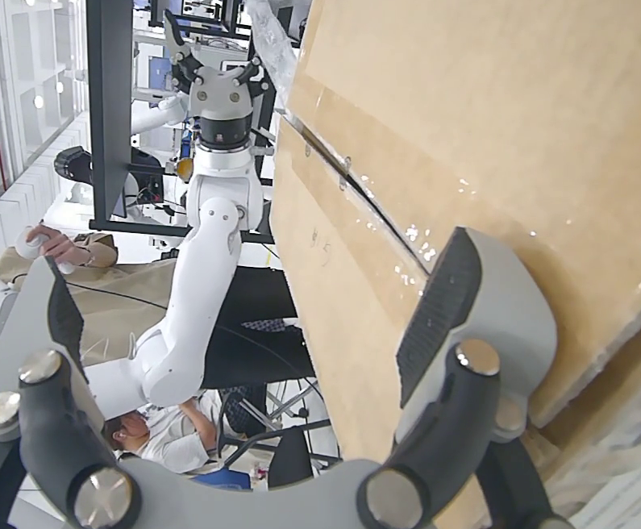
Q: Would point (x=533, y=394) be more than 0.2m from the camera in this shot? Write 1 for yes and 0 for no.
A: 0
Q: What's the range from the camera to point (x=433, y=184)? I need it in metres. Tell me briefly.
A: Depth: 0.137m.
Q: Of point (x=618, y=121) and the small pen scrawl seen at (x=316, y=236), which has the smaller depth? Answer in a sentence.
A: Point (x=618, y=121) is closest.
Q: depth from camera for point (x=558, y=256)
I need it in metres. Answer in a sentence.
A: It's about 0.095m away.
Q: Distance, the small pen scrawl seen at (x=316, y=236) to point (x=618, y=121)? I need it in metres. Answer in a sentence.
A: It comes to 0.181m.
